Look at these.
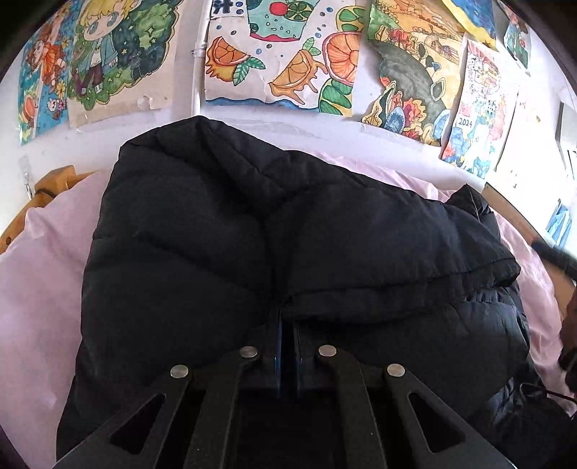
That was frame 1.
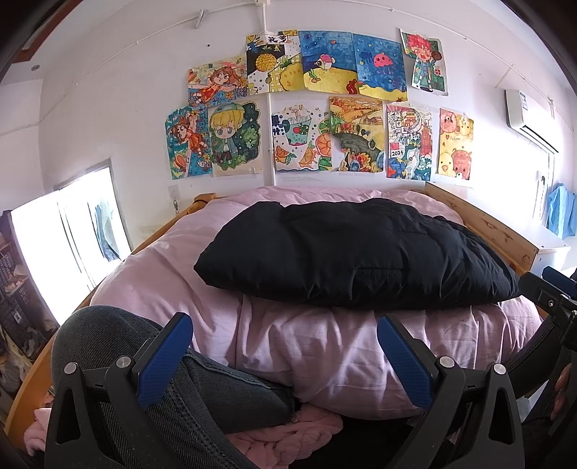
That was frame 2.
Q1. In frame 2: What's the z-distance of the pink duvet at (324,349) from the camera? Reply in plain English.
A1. The pink duvet at (324,349) sits 25.9 cm from the camera.

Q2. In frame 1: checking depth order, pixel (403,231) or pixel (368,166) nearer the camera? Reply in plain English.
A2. Out of pixel (403,231) and pixel (368,166), closest to the camera is pixel (403,231).

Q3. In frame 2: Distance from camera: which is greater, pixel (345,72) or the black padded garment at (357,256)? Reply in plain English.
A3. Checking pixel (345,72) against the black padded garment at (357,256), the farther from the camera turns out to be pixel (345,72).

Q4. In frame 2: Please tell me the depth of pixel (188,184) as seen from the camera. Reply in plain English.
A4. Pixel (188,184) lies at roughly 104.6 cm from the camera.

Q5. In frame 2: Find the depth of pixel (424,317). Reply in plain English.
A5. The picture puts pixel (424,317) at a depth of 28.1 cm.

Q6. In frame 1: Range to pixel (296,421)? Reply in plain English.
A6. The distance between the lens and pixel (296,421) is 7.1 cm.

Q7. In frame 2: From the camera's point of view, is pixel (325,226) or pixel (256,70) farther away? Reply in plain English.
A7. Given pixel (256,70) and pixel (325,226), the farther one from the lens is pixel (256,70).

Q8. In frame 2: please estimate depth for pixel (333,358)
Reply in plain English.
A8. Pixel (333,358) has a depth from the camera of 25.3 cm.

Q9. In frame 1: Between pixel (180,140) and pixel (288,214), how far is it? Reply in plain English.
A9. distance from pixel (288,214) to pixel (180,140) is roughly 10.2 cm

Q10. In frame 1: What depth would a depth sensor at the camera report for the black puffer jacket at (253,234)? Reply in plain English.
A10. The camera sees the black puffer jacket at (253,234) at a depth of 13.4 cm.

